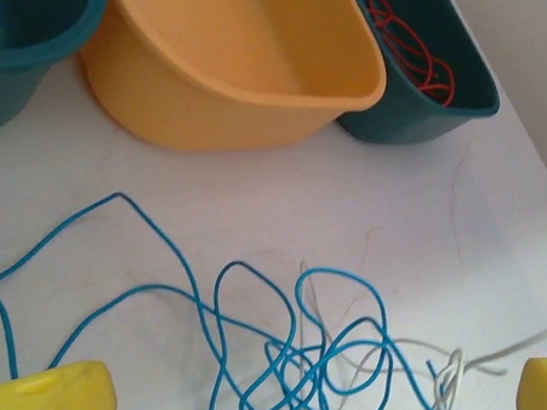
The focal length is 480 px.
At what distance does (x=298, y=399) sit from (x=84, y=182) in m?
0.133

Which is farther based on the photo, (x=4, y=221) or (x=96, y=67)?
(x=96, y=67)

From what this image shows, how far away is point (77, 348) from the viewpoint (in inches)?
6.92

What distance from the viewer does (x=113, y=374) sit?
0.179m

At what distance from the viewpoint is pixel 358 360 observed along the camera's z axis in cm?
25.4

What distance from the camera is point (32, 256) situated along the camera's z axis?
0.589 ft

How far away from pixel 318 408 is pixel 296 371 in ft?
0.066

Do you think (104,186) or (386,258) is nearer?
(104,186)

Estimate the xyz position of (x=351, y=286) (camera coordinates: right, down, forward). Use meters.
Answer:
(0.045, 0.048, 0.275)

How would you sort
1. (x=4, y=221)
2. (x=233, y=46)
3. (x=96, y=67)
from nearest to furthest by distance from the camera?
(x=4, y=221), (x=96, y=67), (x=233, y=46)

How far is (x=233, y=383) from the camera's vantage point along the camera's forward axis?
0.204 metres

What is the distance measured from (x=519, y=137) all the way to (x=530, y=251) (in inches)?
7.54

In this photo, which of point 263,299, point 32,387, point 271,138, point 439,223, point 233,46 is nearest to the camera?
point 32,387

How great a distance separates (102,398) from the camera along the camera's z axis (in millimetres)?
93

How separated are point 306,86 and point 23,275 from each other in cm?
20.3

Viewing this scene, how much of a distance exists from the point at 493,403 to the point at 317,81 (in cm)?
24.4

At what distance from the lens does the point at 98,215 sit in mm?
203

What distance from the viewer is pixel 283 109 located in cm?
20.7

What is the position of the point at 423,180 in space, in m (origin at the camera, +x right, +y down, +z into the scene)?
(0.122, -0.020, 0.379)

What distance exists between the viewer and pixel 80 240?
19.4cm

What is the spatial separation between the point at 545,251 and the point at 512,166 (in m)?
0.102

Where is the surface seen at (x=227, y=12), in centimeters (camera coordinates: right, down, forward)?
(-2.9, -12.5, 31.2)
